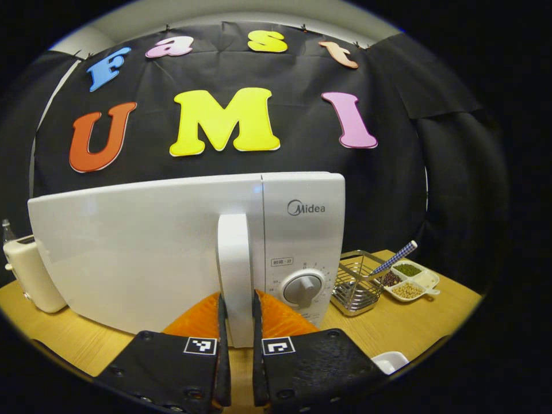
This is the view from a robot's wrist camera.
Q: Can you tell how far the white microwave at pixel (165, 247) is from the camera? (Unit: cm) No need to be exact.
A: 12 centimetres
Q: At what distance from the camera does the spot at pixel (263, 154) appear? (Unit: cm) No need to be exact.
A: 54 centimetres
Q: What's the camera's distance to the checked-handled utensil at pixel (395, 257)? (Unit: cm) No need to be exact.
A: 22 centimetres
Q: How far is the spot at pixel (277, 236) from me, looking through this camera? (Unit: cm) No need to be exact.
A: 14 centimetres
Q: How far is the spot at pixel (117, 159) from me, looking through this camera? (Unit: cm) No need to be exact.
A: 40 centimetres
Q: Depth of the spot at pixel (230, 118) minus depth of the spot at pixel (92, 252)? (Unit: cm) No need to be exact.
A: 41 centimetres
Q: Distance of the spot at pixel (147, 199) from the lens? (Unit: cm) No need to be exact.
A: 11 centimetres
